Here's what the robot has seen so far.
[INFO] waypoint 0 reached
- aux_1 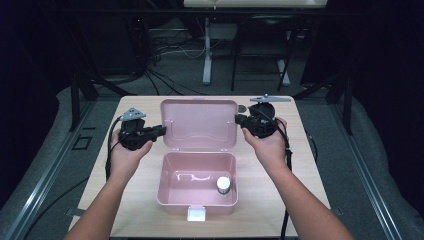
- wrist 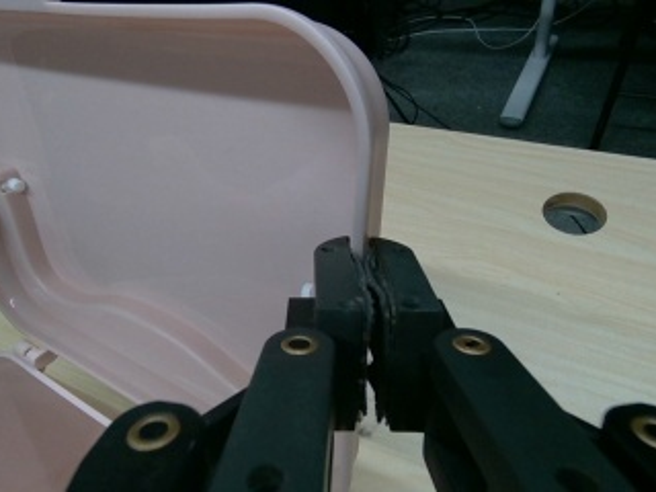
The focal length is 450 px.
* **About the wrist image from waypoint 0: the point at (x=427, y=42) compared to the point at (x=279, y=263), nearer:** The point at (x=279, y=263)
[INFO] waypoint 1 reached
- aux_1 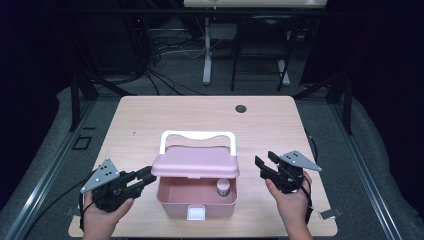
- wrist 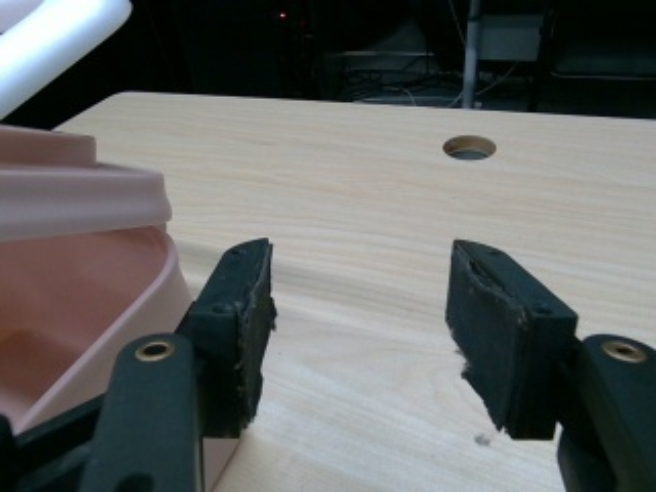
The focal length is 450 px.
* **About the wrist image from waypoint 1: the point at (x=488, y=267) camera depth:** 3 inches
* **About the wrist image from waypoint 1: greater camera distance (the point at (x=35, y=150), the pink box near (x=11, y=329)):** The pink box near (x=11, y=329)
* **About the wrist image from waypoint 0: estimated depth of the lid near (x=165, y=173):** 7 inches
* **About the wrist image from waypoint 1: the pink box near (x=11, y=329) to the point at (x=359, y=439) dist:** 10 inches
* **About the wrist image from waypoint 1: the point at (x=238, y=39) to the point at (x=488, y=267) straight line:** 67 inches
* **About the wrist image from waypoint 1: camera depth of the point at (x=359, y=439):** 9 inches
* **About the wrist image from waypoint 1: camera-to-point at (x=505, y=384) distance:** 3 inches
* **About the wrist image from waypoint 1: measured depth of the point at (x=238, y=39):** 62 inches
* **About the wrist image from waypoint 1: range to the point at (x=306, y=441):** 9 inches
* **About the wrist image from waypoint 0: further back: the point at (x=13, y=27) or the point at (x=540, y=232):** The point at (x=540, y=232)
